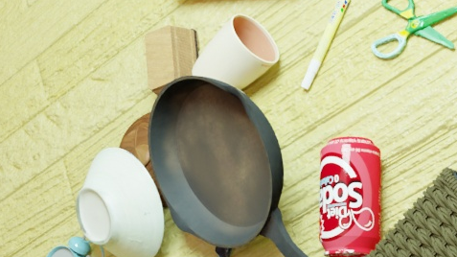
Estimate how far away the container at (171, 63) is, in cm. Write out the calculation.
Edges: (158, 28), (157, 92)
True size ~ 9.3 cm
Size in the image = sqrt((158 - 157)**2 + (92 - 28)**2) = 64 px
Focal length ~ 880 px
Depth = focal length * true size / size in the image = 880 * 9.3 / 64 = 127.9 cm
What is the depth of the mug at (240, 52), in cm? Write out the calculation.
Edges: (194, 75), (252, 18)
True size ~ 11.3 cm
Size in the image = sqrt((252 - 194)**2 + (75 - 18)**2) = 81 px
Depth = focal length * true size / size in the image = 880 * 11.3 / 81 = 122.8 cm
